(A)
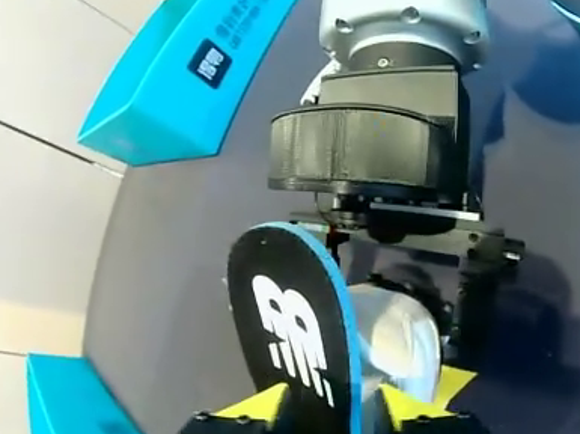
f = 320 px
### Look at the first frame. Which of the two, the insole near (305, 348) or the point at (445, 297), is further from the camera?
the point at (445, 297)

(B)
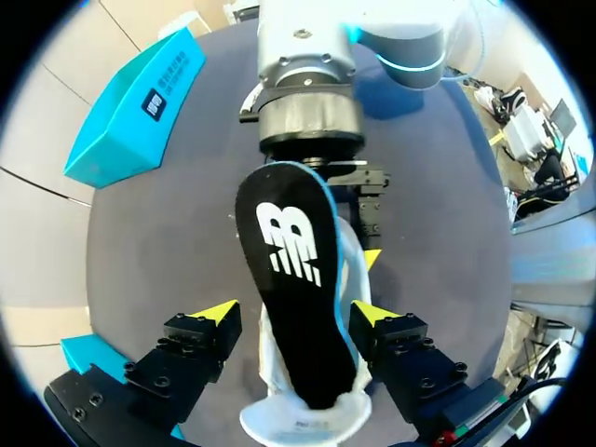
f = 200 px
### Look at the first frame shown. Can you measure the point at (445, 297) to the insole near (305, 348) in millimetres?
about 131 millimeters

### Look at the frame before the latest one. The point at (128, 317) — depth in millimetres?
about 436 millimeters

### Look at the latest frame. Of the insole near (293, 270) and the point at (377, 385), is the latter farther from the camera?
yes

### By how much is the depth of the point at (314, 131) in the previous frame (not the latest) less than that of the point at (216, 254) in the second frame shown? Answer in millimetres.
148 millimeters

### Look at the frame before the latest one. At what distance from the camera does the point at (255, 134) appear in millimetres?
about 378 millimeters

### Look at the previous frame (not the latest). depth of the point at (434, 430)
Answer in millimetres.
about 66 millimeters

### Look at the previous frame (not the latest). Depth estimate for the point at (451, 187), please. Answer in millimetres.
about 113 millimeters

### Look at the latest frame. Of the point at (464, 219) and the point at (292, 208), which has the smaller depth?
the point at (292, 208)

